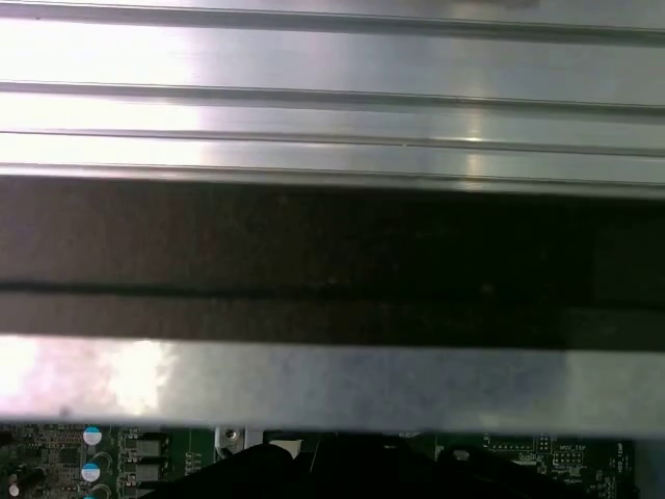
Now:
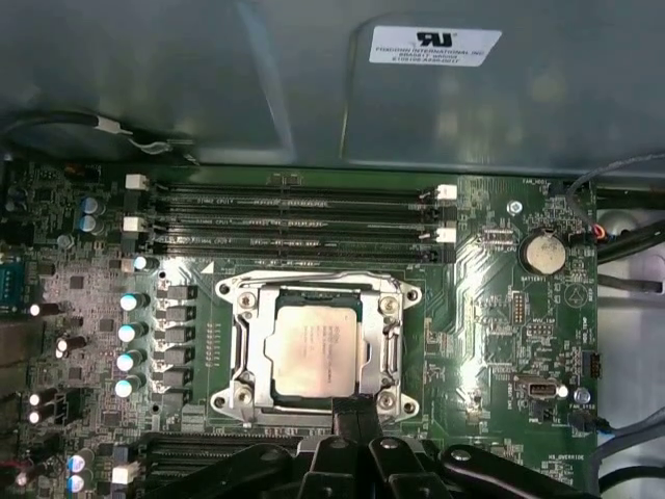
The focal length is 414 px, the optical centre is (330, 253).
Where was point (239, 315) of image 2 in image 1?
[222, 448]
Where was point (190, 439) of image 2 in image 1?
out of view
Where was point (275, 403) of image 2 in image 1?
out of view
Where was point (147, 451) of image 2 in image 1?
out of view
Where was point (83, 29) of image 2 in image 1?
out of view
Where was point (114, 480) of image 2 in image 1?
out of view
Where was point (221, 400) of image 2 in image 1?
out of view
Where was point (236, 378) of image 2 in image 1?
out of view
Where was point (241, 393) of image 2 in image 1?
out of view
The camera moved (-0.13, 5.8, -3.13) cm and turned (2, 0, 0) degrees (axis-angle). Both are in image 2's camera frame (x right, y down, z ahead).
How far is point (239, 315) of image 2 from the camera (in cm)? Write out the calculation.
In image 1: (222, 448)
Lens distortion: small
Without the rotation = (222, 448) rotated by (-2, 0, 0) degrees = (220, 466)
Disparity in y = 466 - 315 = 151 px
Pixels from centre = 466 - 253 = 213 px
Depth = (focal length * move down - pixels from centre * move ahead) / disparity = (414 * 5.8 - 213 * (-3.13)) / 151 = (2401.2 - (-666.69)) / 151 = 3067.89 / 151 = 20.3 cm
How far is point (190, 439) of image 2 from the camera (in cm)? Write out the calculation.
In image 1: out of view, so can't triangulate
Depth: about 19.8 cm
